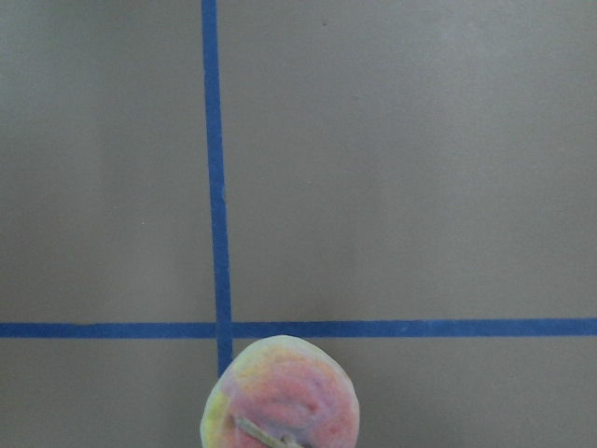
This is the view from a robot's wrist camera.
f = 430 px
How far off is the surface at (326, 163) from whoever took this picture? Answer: The depth is 26.5 cm.
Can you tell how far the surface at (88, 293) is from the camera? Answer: About 28.4 cm from the camera.
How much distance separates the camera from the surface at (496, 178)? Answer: Maybe 25.1 cm.
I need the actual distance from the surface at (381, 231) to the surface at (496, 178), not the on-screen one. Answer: My estimate is 7.3 cm.
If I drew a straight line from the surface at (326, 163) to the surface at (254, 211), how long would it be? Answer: Roughly 5.4 cm.
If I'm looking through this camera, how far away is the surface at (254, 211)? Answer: I'd estimate 27.0 cm.
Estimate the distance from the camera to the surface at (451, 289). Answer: About 25.2 cm.
